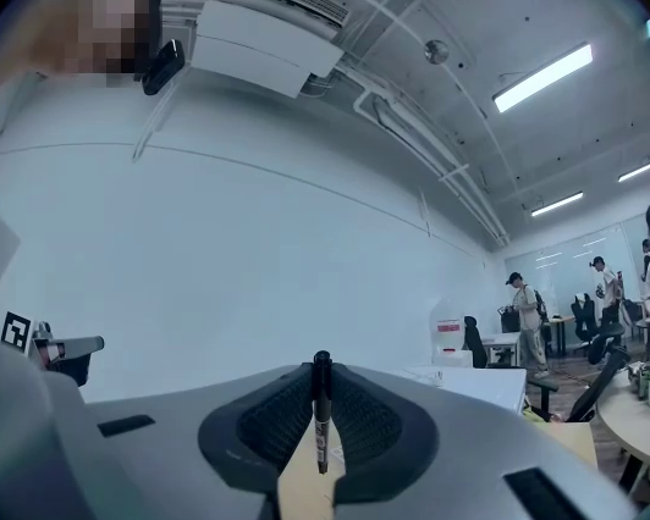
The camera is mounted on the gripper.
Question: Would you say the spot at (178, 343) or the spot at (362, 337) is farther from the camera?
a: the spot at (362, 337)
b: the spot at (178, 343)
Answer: a: the spot at (362, 337)

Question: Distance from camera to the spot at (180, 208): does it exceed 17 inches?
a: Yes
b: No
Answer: a: Yes

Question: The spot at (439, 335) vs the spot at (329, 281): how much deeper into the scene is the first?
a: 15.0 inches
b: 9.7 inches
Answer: a: 15.0 inches

